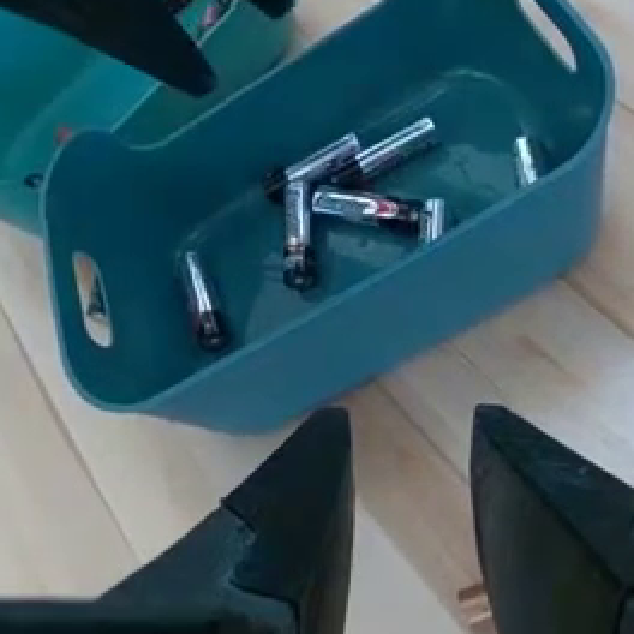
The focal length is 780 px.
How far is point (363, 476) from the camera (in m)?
0.293
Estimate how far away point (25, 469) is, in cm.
36.5
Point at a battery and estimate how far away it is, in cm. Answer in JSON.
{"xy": [298, 193], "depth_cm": 34.4}
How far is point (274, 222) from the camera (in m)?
0.358
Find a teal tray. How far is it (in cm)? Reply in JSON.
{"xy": [443, 54], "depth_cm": 33.9}
